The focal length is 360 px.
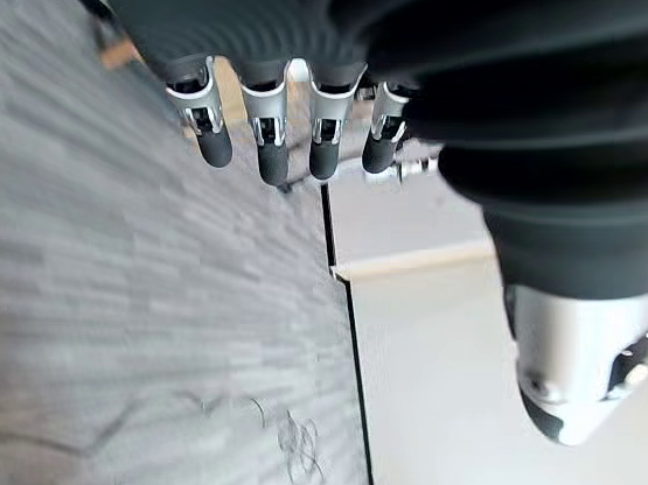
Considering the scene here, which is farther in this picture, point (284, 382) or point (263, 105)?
point (284, 382)

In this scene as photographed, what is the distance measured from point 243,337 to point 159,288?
1.314ft

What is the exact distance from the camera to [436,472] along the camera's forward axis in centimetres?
203.7

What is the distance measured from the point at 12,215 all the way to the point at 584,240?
807 mm

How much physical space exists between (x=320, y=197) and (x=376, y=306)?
0.812 m

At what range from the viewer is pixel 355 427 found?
7.119 feet

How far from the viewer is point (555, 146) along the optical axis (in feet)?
0.314

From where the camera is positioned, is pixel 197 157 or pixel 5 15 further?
pixel 197 157

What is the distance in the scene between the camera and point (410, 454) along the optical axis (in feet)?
6.918

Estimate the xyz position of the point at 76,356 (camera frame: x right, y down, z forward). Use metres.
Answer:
(-0.466, 0.215, 0.684)

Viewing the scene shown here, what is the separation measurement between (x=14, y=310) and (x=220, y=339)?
22.43 inches

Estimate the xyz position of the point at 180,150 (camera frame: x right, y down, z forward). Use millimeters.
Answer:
(-434, -276, 1109)

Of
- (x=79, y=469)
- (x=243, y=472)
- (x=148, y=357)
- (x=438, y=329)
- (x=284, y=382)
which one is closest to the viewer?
(x=79, y=469)

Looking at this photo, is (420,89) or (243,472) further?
(243,472)

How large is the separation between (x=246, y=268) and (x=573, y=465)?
193.7 centimetres

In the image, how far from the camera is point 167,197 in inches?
39.90

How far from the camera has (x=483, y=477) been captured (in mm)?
1953

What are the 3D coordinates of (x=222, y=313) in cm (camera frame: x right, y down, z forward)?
(-32.1, 22.3, 114.5)

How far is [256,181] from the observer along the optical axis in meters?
1.553

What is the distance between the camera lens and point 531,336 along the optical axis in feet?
0.574

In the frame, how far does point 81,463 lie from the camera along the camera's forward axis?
0.651m

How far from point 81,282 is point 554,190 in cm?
83.4

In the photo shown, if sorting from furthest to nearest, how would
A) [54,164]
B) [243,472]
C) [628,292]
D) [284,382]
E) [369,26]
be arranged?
[284,382] > [243,472] > [54,164] > [628,292] > [369,26]
